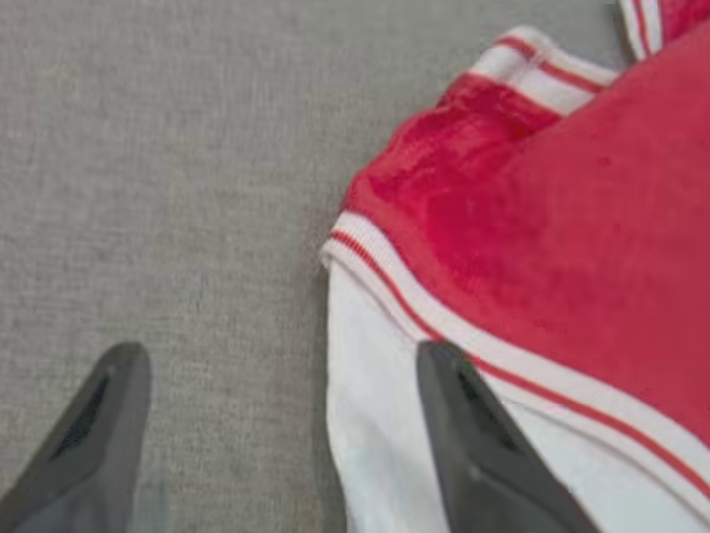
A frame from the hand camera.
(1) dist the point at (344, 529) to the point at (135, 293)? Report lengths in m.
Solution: 0.082 metres
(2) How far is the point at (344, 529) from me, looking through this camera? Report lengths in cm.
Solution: 16.6 centimetres
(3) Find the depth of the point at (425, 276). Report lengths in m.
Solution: 0.186 metres
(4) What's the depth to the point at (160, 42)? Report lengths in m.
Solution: 0.219 metres
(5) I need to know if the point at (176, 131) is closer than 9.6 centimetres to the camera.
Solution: no
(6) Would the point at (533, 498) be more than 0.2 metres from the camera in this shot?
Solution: no
